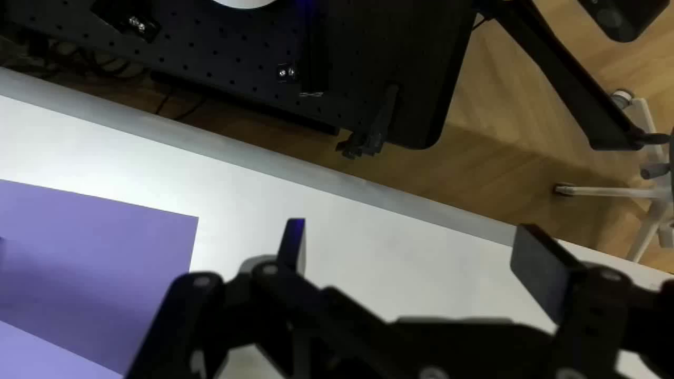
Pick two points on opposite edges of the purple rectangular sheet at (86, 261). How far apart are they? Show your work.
Real size ≈ 22.0 cm
Edges: (69, 351), (99, 198)
Size in the image = √((99 - 69)² + (351 - 198)²) = 156 px
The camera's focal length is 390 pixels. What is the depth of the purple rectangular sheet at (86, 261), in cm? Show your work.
Depth = focal length · real size / size in the image = 390 · 22.0 / 156 = 55.0 cm
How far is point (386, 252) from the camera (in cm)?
59.5
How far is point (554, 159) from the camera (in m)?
1.82
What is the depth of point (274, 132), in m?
1.57
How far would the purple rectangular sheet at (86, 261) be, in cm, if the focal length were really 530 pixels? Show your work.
Depth = focal length · real size / size in the image = 530 · 22.0 / 156 = 74.7 cm
